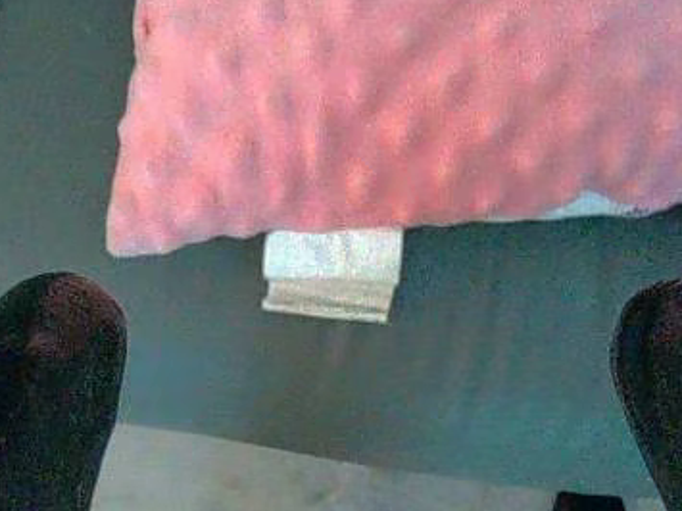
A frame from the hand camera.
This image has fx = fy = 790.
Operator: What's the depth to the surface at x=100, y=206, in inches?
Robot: Roughly 10.8 in.
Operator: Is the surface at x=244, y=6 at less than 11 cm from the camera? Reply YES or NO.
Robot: NO
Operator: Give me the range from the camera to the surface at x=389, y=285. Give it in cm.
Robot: Its depth is about 24.5 cm.
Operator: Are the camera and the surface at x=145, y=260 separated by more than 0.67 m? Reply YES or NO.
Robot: NO
